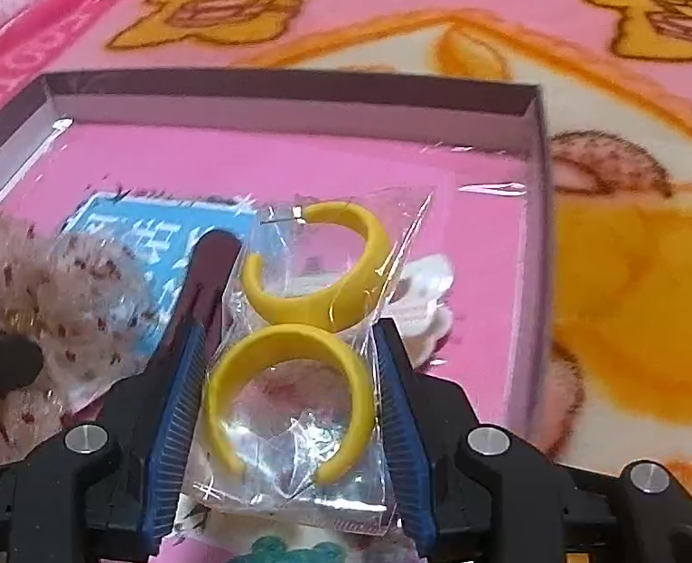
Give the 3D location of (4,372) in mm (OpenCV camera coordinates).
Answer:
(-107, 33, 152)

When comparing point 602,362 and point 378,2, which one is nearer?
point 602,362

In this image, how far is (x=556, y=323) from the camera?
0.202 metres

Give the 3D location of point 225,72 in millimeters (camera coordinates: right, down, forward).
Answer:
(-63, -110, 274)

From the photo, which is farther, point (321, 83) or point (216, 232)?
point (321, 83)

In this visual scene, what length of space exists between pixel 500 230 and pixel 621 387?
8.5 centimetres

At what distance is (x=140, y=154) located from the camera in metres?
0.290

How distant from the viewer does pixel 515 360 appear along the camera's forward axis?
0.190 metres

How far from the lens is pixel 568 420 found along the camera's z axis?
0.178 meters

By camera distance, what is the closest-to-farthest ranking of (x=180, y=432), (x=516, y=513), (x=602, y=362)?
(x=516, y=513) < (x=180, y=432) < (x=602, y=362)

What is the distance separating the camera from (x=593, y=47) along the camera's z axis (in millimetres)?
309

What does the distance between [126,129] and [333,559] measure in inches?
10.51

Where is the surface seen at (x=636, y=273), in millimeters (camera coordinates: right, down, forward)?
(121, 1, 208)

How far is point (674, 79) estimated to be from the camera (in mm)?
282

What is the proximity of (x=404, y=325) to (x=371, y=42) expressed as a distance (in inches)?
9.09

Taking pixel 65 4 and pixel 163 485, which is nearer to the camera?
pixel 163 485

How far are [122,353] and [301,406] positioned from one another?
9.4 centimetres

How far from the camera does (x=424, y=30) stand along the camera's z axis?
0.339 m

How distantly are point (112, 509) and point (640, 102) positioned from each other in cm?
31.3

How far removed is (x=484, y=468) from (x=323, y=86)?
22.7 cm

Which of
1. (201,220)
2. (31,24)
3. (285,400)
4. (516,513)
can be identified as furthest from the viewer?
(31,24)

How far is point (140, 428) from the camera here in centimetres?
8.5

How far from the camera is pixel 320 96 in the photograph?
26.8 centimetres
